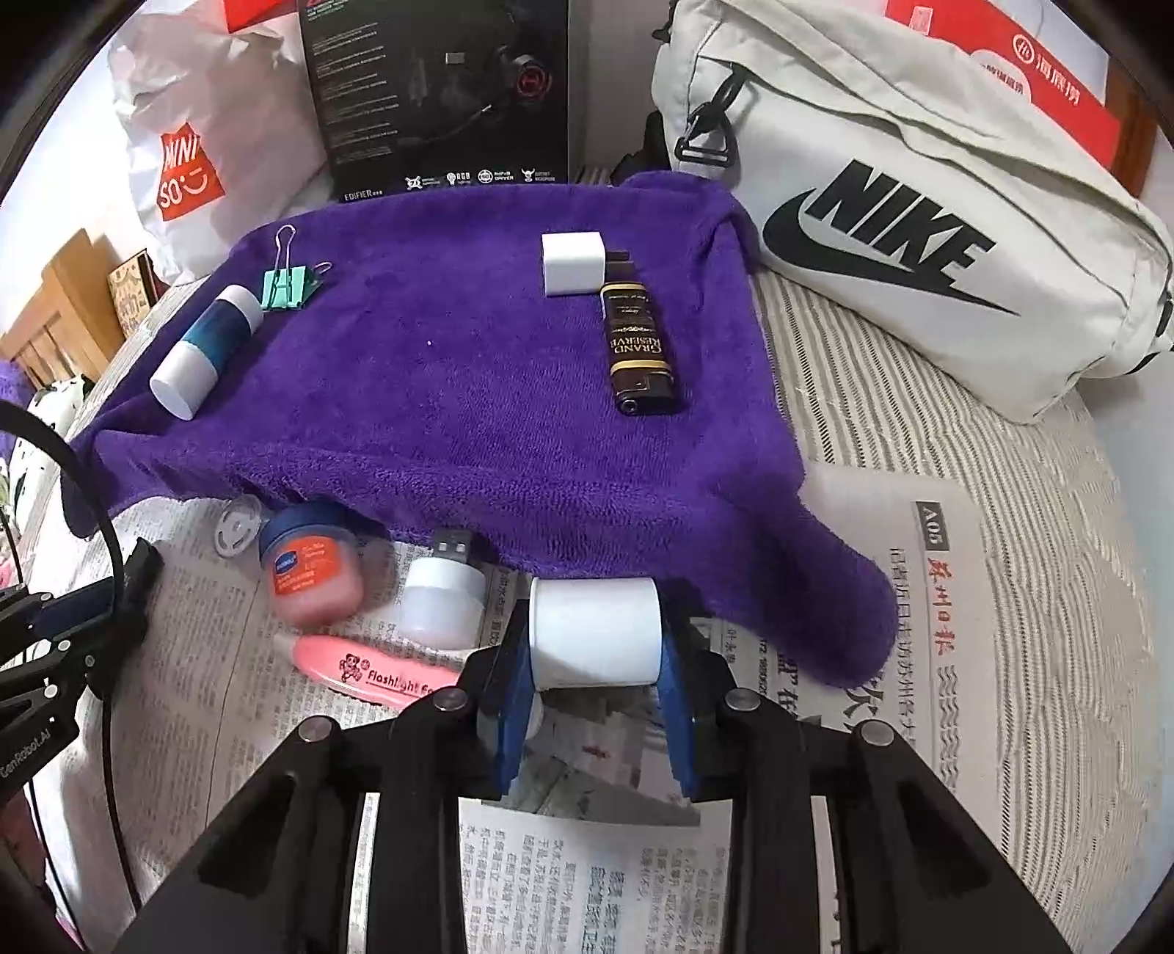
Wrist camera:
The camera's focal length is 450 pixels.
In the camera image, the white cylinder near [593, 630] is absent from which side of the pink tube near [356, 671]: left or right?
left
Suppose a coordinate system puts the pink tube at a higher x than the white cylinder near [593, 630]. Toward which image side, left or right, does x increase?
left
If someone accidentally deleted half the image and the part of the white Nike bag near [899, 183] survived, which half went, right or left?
left
